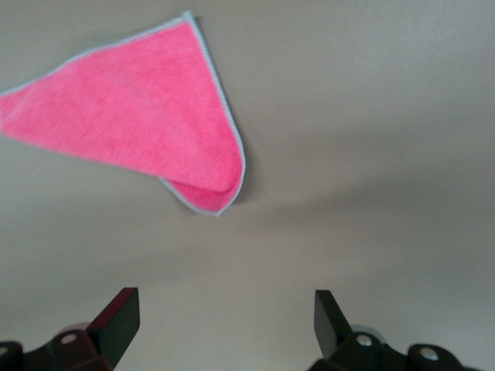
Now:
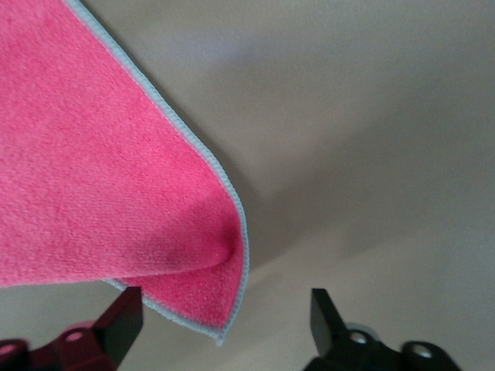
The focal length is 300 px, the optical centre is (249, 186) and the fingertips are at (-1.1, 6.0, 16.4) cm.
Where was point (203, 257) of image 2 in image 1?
[216, 185]
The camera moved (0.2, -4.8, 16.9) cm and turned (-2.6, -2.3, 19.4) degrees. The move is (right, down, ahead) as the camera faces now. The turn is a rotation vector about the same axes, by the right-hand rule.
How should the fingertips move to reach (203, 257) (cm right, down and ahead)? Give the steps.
In image 1: (216, 185)
Lens distortion: small
Without the rotation = (216, 185) rotated by (2.6, 2.3, -19.4) degrees = (227, 181)
Shift in y = 181 - 257 = -76 px
Pixels from centre = 181 - 186 = -5 px
Depth = (focal length · move down - pixels from centre · move ahead) / shift = (300 · (-4.8) - (-5) · 16.9) / (-76) = (-1440 - (-84.5)) / (-76) = -1355.5 / (-76) = 17.8 cm
Right of the camera = (x - centre x) · depth / focal length = (203 - 249) · 17.8 / 300 = -2.7 cm
Down from the camera = (y - centre y) · depth / focal length = (257 - 186) · 17.8 / 300 = 4.2 cm
Offset = (right, down, depth) - fingertips = (-2.7, 4.2, 17.8) - (-1.1, 6.0, 16.4) = (-1.6, -1.8, 1.4) cm
Between the fingers? no
